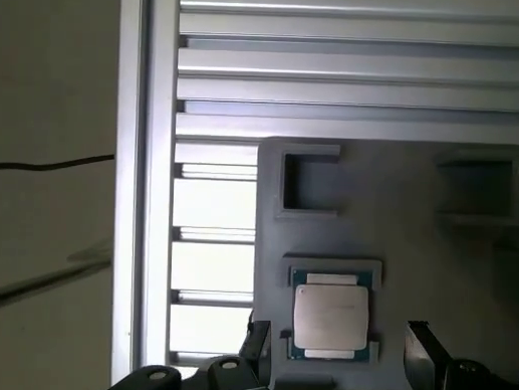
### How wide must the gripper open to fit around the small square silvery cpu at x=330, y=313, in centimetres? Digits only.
4.3

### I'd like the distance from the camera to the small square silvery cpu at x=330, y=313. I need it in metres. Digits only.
0.227

